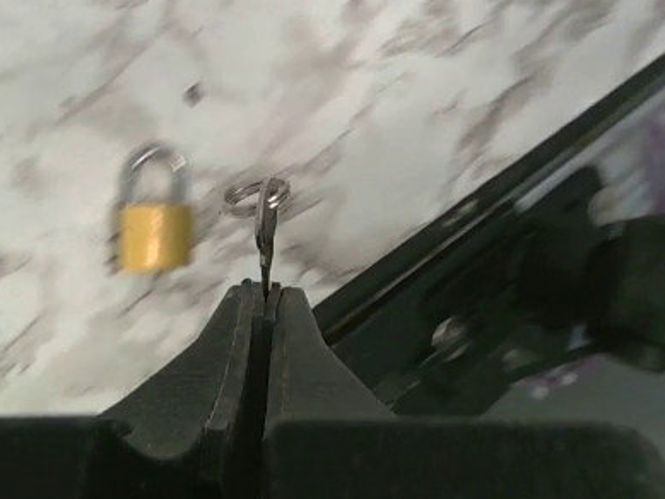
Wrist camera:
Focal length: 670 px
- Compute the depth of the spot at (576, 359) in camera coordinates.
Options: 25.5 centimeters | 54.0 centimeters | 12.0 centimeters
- 54.0 centimeters
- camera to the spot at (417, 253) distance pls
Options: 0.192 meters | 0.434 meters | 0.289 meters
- 0.434 meters
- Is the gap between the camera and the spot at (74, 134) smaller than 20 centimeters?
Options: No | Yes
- No
